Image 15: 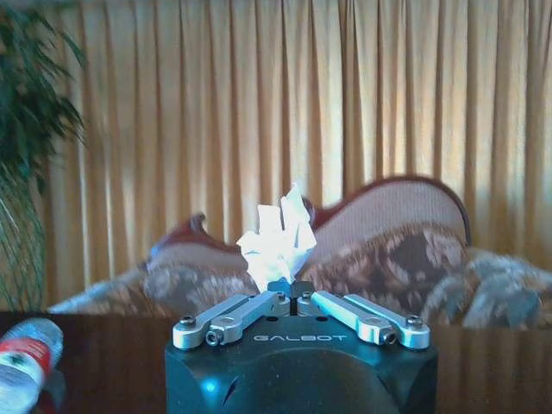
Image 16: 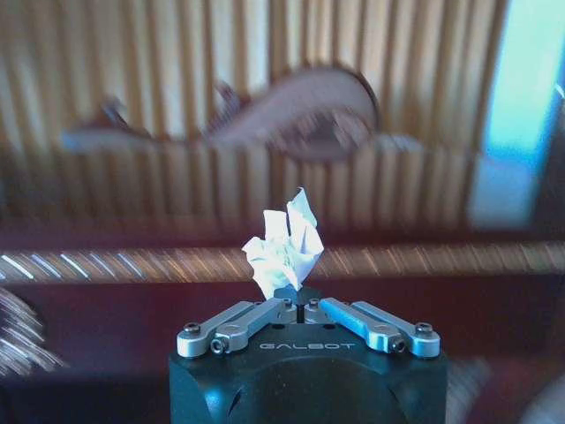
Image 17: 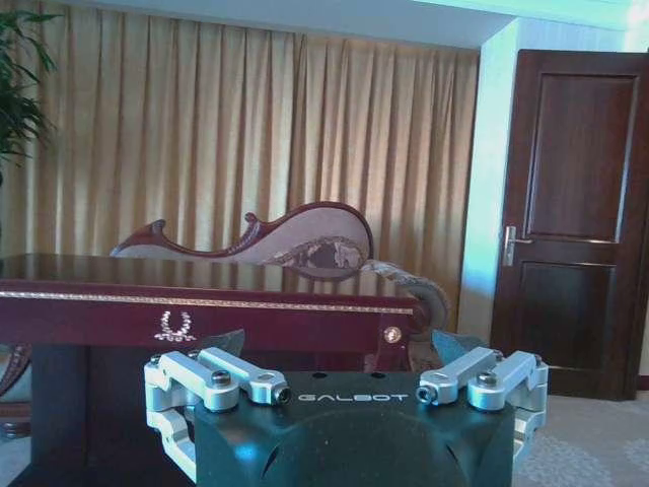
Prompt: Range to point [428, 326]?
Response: 5.9 ft

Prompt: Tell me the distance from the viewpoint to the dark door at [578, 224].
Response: 7.6 ft

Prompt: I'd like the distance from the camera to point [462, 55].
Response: 10.5 ft

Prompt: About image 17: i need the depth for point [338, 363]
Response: 4.5 ft

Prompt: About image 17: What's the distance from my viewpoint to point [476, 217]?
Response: 8.9 ft

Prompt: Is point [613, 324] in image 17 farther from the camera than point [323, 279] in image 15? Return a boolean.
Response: True

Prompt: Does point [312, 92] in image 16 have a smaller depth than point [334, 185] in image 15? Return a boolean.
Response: True

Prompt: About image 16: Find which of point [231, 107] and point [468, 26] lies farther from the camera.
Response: Point [468, 26]

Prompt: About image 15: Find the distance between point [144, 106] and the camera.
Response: 7.7 ft

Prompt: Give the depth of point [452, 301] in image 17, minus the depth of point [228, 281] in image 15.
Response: 5.7 ft

